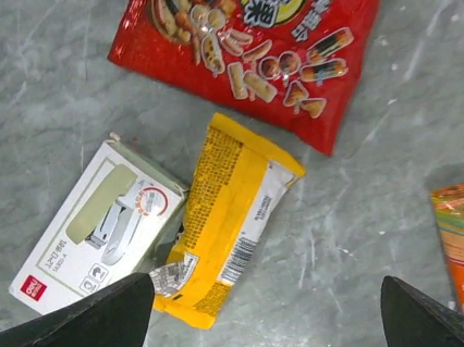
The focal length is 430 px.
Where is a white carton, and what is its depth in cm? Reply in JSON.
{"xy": [122, 203], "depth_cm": 23.9}
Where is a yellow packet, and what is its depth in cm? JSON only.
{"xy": [243, 176], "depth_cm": 25.2}
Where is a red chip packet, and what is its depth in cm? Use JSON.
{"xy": [267, 44], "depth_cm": 23.5}
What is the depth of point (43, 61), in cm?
26.1
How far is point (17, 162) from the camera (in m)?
0.271
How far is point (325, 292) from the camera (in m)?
0.290
